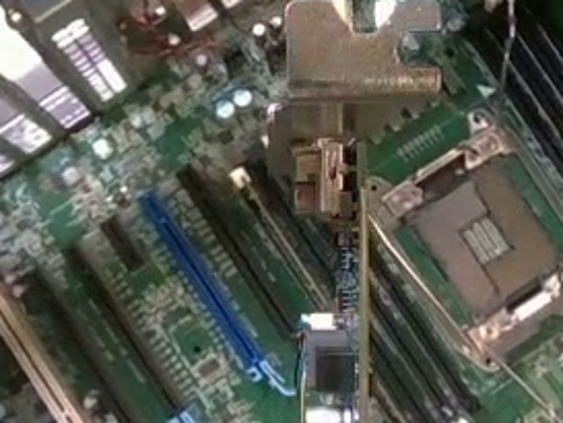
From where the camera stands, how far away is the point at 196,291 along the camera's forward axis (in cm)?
35.6

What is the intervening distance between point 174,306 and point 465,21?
18.2cm

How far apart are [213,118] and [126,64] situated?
0.049 meters

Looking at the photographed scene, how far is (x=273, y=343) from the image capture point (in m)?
0.359

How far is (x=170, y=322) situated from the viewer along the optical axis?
36.0 cm

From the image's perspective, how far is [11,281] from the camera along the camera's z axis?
1.158ft

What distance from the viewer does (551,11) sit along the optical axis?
37.8cm

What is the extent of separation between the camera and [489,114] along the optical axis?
0.373 meters

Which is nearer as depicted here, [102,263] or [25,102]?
[25,102]

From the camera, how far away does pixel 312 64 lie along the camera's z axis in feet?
0.448

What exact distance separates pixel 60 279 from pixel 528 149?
218 millimetres

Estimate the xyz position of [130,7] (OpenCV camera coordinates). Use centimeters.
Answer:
(-6.1, -8.1, 33.5)

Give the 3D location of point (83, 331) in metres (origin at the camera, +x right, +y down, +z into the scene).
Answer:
(-0.089, 0.054, 0.359)

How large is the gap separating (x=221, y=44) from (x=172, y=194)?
0.070 m

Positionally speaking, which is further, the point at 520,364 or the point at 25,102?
the point at 520,364

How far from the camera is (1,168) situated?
358 mm

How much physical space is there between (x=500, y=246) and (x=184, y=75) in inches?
6.35

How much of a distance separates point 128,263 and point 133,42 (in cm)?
9.3

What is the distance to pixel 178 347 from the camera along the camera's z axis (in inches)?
14.14

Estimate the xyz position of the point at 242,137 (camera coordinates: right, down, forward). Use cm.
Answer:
(-1.8, -3.3, 37.2)
